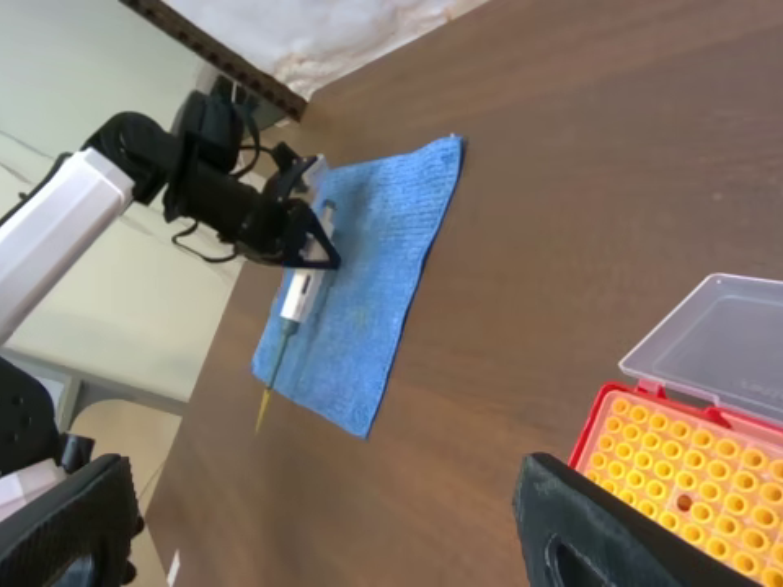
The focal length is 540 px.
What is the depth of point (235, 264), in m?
1.80
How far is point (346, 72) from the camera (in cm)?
84.8
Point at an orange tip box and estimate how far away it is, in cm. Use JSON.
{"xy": [718, 473], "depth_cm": 21.1}
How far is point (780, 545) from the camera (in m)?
0.19
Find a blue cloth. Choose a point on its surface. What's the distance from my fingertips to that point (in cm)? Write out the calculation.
Where the fingertips would meet: pixel (324, 460), depth: about 9.9 cm
Blue cloth: pixel (392, 245), depth: about 56.2 cm
Ahead = object depth - fingertip depth = 56.2 - 9.9 = 46.3 cm
Right of the fingertips: about 7.3 cm
Down from the fingertips: about -8.4 cm
Total distance = sqrt(ahead^2 + right^2 + down^2) = sqrt(46.3^2 + 7.3^2 + (-8.4)^2) = 47.6 cm
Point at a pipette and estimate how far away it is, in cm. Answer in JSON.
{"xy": [300, 294], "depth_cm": 65.0}
